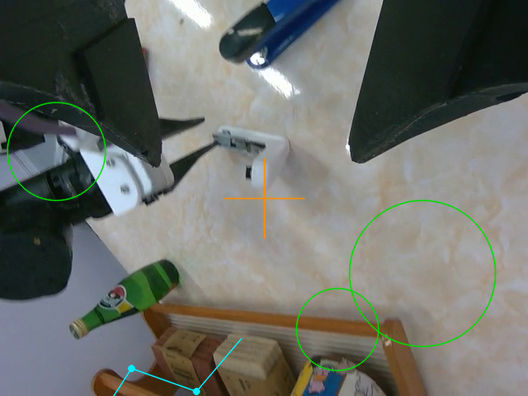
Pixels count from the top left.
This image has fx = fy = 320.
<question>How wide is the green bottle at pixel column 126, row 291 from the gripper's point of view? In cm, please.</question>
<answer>about 5.5 cm</answer>
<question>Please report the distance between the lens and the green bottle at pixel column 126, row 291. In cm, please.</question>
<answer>about 52.9 cm</answer>
